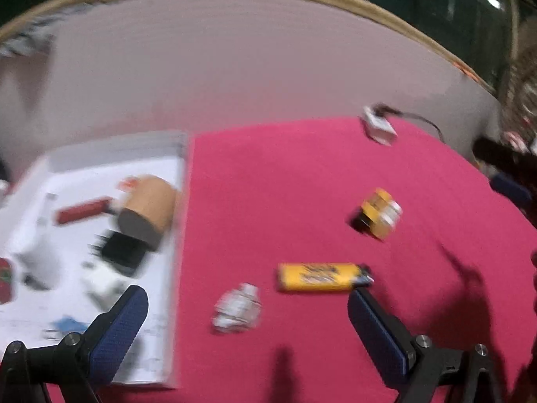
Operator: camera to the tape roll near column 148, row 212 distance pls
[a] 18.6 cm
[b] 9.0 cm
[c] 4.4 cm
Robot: a
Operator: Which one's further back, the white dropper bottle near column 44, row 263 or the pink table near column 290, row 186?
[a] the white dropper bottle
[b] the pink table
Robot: b
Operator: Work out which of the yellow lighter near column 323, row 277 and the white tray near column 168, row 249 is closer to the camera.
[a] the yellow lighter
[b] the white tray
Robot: a
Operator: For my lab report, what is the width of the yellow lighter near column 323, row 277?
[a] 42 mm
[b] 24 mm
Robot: b
